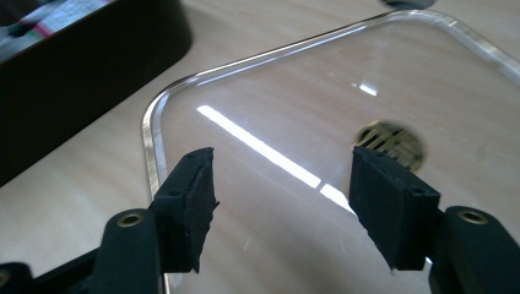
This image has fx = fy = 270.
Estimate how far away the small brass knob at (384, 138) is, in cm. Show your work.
Real size ≈ 3.8 cm
Endpoints: (363, 128), (422, 156)
Size in the image = sqrt((422 - 363)^2 + (156 - 128)^2) = 65 px
Depth = focal length * real size / size in the image = 270 * 3.8 / 65 = 15.8 cm
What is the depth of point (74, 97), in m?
0.183
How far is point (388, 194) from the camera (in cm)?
7.7
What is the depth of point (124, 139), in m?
0.191
